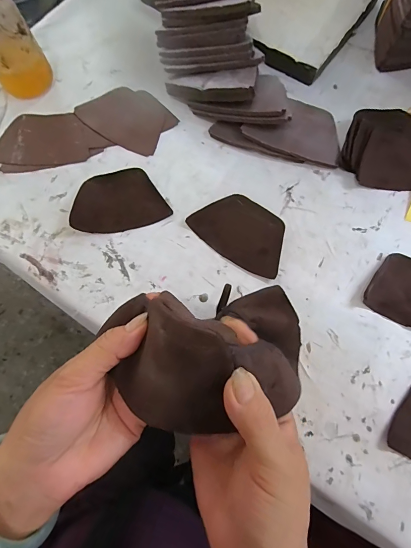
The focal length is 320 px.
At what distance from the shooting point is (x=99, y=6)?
46.2 centimetres

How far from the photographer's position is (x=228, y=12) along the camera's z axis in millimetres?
359

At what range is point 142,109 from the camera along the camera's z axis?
1.335 ft

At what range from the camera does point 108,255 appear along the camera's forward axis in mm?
347

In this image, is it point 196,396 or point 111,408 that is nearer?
point 196,396

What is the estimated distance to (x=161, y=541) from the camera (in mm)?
314

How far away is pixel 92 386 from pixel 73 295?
0.156 m

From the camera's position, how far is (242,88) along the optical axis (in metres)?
0.353

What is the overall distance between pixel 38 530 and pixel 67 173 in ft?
1.103

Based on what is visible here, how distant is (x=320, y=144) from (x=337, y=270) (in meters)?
0.156

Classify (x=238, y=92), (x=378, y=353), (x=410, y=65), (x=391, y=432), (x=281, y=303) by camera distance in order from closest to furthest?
(x=281, y=303), (x=391, y=432), (x=378, y=353), (x=238, y=92), (x=410, y=65)

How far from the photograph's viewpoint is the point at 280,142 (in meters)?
0.382

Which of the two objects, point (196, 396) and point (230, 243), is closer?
point (196, 396)

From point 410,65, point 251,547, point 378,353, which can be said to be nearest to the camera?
point 251,547

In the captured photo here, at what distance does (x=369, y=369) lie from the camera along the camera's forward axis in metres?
0.308

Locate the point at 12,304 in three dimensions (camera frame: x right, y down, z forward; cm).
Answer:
(-63.7, 10.2, 105.8)

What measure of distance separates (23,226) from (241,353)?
30.2 centimetres

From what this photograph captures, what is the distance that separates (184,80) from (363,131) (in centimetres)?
22.1

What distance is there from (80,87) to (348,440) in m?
0.509

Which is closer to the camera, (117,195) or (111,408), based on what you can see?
(111,408)

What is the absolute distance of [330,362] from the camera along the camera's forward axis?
311 mm

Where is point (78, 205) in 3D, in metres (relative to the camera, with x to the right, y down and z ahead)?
(-0.137, -0.074, 0.346)

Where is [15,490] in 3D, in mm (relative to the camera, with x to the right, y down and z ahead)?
(-110, 125, 186)
